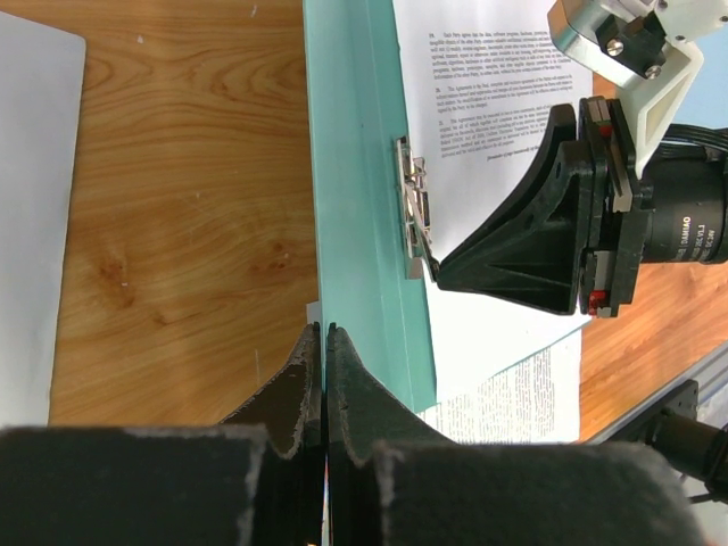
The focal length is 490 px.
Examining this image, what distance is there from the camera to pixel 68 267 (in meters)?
0.22

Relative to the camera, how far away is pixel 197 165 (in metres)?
0.25

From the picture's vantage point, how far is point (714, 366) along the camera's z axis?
27.53 inches

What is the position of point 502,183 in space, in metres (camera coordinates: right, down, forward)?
(0.106, -0.069, 0.390)

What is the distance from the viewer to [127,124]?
0.23 meters

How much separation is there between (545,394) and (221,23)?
407mm

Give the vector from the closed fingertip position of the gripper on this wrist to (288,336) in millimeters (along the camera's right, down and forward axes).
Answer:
(-35, 20, 150)

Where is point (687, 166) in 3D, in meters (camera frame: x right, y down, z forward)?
(0.147, -0.048, 0.233)

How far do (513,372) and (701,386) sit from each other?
411 mm

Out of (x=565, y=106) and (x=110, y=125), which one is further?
(x=565, y=106)

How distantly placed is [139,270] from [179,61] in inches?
4.21

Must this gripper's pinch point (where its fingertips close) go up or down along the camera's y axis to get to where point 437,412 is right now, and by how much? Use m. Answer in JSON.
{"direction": "down", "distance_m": 0.089}

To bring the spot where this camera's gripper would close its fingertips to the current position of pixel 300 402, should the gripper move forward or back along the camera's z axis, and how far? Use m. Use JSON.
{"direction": "back", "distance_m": 0.062}

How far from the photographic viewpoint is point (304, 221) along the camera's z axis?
11.59 inches

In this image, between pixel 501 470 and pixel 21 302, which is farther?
pixel 21 302

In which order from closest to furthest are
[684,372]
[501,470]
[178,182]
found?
[501,470], [178,182], [684,372]

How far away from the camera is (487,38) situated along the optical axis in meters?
0.36

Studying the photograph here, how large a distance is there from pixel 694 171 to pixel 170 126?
249 millimetres

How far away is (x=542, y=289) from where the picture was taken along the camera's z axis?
11.23 inches

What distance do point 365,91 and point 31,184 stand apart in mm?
192

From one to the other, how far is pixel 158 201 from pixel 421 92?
18.6 centimetres

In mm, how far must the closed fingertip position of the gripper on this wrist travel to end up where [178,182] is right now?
146

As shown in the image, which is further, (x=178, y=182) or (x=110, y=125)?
(x=178, y=182)

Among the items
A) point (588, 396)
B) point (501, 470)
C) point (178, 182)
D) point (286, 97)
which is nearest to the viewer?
point (501, 470)

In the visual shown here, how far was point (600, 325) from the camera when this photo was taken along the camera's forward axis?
0.51 m

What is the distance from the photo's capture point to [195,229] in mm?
257

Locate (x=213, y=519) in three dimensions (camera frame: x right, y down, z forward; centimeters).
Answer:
(-0.9, 1.5, 2.9)
